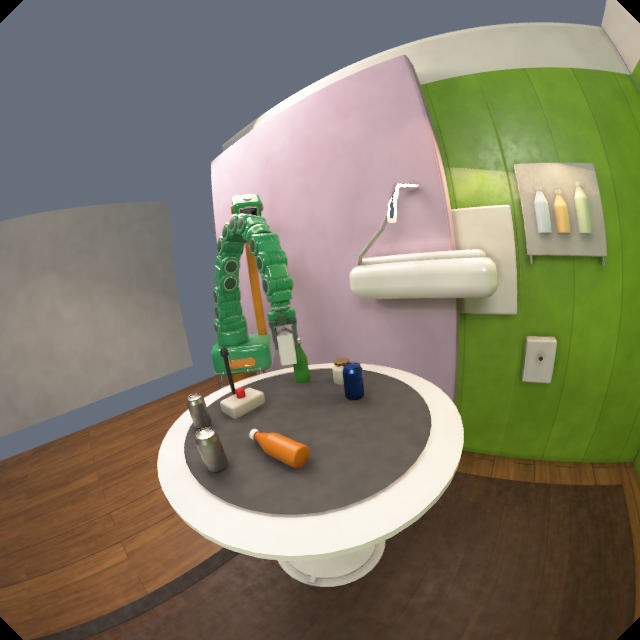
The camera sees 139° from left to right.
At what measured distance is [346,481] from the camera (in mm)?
479

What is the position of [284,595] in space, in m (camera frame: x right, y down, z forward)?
(-0.142, 1.104, 0.630)

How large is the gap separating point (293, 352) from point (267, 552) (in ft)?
2.11

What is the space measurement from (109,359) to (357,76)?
3.97m

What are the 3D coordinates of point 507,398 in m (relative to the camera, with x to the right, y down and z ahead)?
(1.032, 0.432, 1.147)

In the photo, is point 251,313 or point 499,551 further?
point 251,313

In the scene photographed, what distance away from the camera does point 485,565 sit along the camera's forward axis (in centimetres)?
58.2

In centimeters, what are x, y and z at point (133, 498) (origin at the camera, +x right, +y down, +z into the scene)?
(-120.1, 114.9, 111.2)

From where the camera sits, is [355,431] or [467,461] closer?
[355,431]

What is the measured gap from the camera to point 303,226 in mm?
1517

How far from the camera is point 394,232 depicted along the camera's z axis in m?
1.19

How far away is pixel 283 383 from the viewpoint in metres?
1.03

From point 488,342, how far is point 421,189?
0.84 m

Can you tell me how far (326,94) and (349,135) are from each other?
37.1 centimetres

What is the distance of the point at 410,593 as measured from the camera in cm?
57.2

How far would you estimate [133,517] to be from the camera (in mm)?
959

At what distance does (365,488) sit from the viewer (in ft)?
1.48

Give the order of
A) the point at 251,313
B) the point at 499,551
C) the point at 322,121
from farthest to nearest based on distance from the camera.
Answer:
the point at 251,313, the point at 322,121, the point at 499,551

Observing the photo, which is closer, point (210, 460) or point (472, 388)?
point (210, 460)

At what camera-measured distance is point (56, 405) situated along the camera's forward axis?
2.03 m

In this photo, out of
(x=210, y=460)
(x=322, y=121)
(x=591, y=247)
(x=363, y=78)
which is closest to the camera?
(x=210, y=460)

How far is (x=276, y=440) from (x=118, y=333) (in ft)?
11.37

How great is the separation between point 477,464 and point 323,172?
1.94 metres
